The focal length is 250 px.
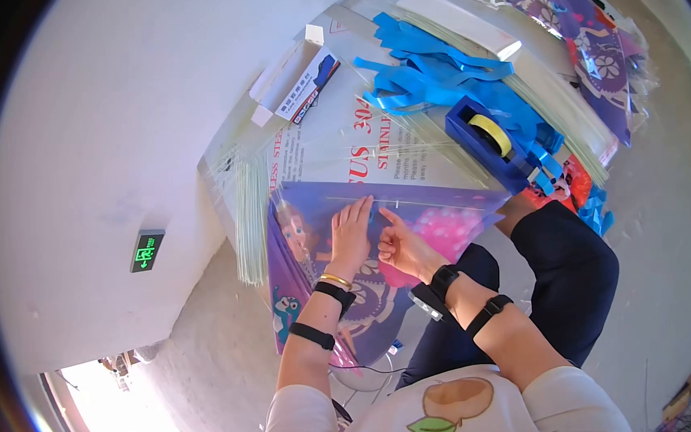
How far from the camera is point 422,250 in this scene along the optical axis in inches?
17.08

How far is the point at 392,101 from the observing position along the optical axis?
525 mm

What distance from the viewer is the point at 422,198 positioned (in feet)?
1.680

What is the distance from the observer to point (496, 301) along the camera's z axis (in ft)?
1.010

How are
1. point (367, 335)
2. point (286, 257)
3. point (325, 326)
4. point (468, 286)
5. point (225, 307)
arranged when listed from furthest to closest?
point (225, 307), point (286, 257), point (367, 335), point (325, 326), point (468, 286)

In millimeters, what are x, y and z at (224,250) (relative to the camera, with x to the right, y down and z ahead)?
(-764, 211, 1434)

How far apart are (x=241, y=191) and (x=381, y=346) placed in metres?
0.596

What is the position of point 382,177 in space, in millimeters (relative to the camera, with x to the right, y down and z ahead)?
(83, -86, 553)

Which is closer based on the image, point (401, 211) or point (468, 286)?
point (468, 286)

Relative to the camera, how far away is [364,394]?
1076 millimetres

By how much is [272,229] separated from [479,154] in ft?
1.760

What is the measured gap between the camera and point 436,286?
39.0cm

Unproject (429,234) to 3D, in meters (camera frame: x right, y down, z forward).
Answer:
(0.176, 0.039, 0.509)

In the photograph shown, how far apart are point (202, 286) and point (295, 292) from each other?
1346mm

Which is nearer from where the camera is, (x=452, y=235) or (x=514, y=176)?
(x=514, y=176)

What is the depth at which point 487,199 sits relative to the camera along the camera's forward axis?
0.453 metres

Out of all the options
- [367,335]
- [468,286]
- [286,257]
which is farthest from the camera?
[286,257]

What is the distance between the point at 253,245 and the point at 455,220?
552 millimetres

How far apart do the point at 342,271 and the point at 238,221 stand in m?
0.436

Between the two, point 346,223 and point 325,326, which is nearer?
point 325,326

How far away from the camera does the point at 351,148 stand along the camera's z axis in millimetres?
585

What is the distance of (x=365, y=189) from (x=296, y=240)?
21.9 centimetres

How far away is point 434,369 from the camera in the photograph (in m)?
0.392
